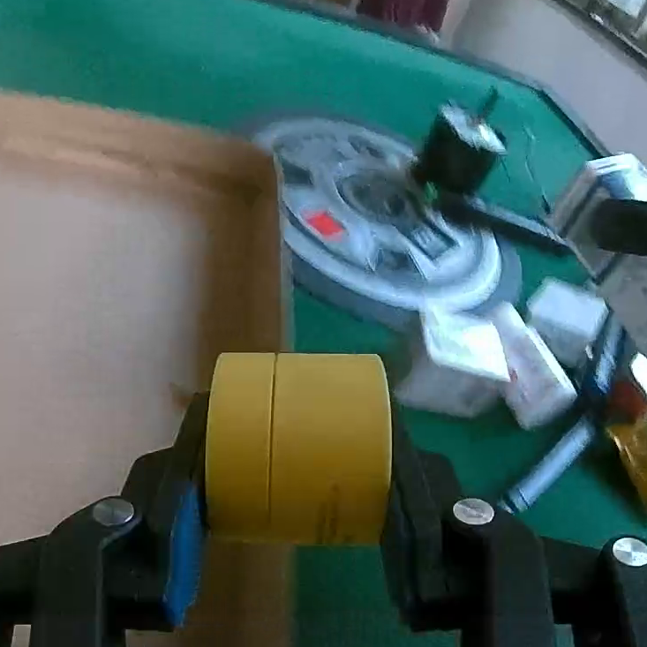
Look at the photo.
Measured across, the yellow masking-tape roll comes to 3.4 centimeters.
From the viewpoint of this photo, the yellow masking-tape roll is 9.4 centimeters away.
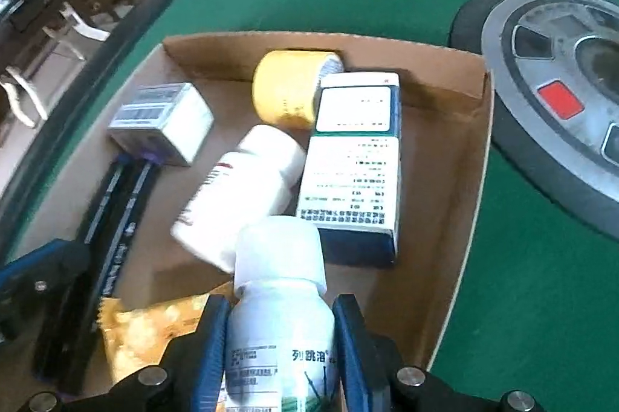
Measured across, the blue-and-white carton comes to 3.6 centimeters.
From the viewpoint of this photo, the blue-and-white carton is 13.5 centimeters away.
